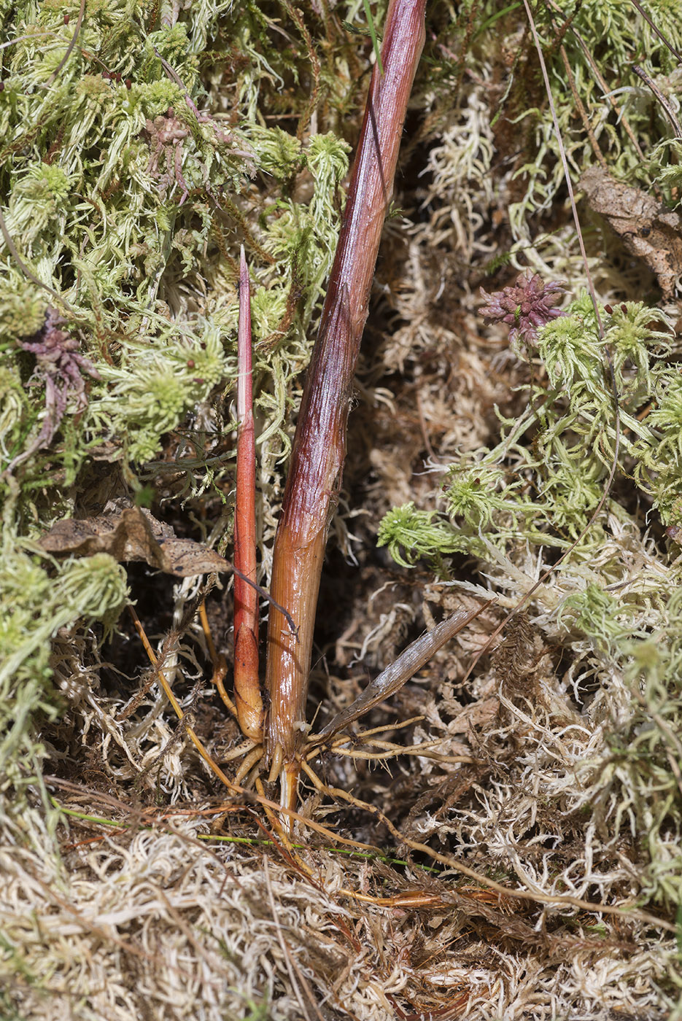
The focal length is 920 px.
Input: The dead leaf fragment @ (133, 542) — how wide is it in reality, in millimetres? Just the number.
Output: 8
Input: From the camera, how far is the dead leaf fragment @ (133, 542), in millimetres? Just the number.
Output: 136
